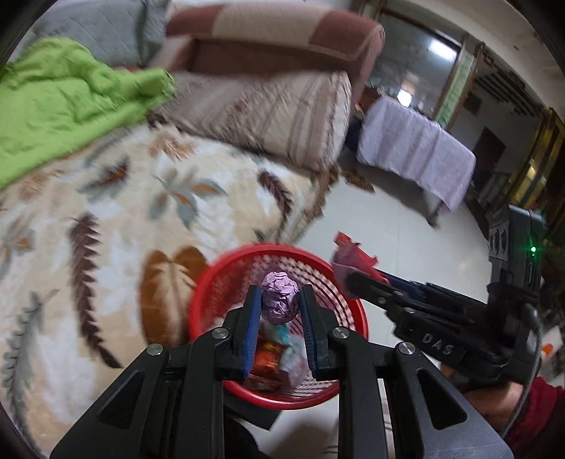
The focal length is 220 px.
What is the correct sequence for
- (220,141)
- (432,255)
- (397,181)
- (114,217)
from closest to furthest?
(114,217), (220,141), (432,255), (397,181)

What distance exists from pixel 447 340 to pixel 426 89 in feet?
14.05

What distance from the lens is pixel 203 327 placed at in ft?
0.65

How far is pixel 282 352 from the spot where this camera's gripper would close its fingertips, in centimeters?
14.8

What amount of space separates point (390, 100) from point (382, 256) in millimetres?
1278

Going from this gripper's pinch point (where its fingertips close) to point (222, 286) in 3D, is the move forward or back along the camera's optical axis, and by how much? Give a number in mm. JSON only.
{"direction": "forward", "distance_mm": 124}

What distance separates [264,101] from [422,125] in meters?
1.51

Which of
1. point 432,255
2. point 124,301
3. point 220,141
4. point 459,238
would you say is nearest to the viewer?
point 124,301

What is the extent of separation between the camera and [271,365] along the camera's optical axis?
0.22 m

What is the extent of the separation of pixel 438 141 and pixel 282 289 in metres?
1.88

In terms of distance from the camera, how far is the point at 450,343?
0.08 metres

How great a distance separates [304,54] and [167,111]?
1.439ft

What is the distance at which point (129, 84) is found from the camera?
386 millimetres

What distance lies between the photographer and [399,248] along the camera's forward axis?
1144mm

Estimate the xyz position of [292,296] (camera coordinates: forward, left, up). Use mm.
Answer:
(115, -6, -33)

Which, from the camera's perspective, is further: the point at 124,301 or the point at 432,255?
the point at 432,255

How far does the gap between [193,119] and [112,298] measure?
50.3 centimetres

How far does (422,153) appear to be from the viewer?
1.41 meters

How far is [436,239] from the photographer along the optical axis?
54.69 inches

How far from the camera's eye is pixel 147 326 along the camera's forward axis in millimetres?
177

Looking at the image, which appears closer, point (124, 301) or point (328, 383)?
point (124, 301)

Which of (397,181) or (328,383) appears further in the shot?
(397,181)

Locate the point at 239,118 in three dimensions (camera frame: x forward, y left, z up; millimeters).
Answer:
(479, 103, 291)

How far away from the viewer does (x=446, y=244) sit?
1.39 meters

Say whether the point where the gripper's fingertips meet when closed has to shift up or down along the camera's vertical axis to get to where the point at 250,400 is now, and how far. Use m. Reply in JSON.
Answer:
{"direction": "down", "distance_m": 0.107}

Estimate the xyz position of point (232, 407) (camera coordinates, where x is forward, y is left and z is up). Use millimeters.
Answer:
(240, 72, -254)

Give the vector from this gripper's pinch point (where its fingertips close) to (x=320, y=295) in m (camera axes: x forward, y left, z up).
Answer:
(0.166, -0.055, -0.051)
